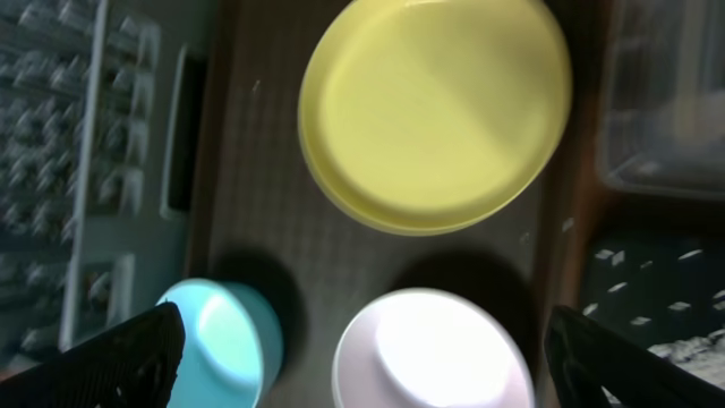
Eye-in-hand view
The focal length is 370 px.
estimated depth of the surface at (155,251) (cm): 31.9
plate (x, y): (436,108)
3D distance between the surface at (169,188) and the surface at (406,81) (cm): 22.4
